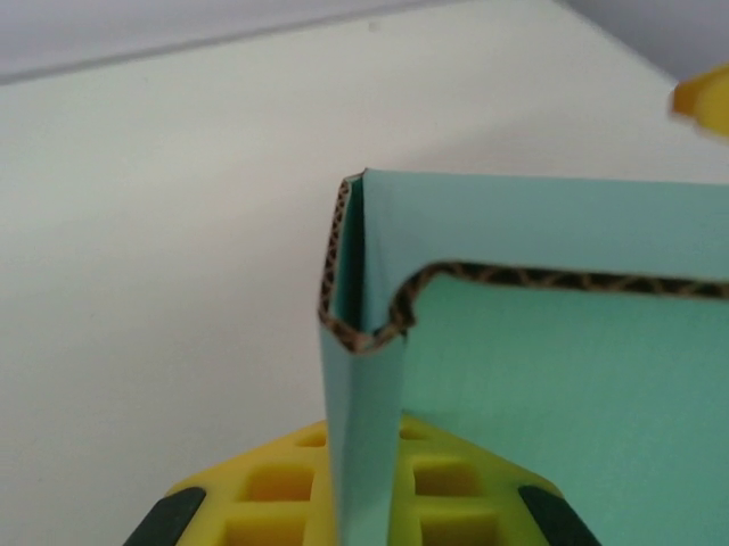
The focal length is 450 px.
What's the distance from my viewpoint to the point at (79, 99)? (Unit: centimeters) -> approximately 39.9 cm
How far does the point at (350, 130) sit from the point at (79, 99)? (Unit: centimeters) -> approximately 24.6 cm
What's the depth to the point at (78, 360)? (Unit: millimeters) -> approximately 270 mm
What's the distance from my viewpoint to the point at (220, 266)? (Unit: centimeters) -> approximately 32.1 cm
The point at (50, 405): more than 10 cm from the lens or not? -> yes
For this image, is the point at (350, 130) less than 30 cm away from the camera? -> no
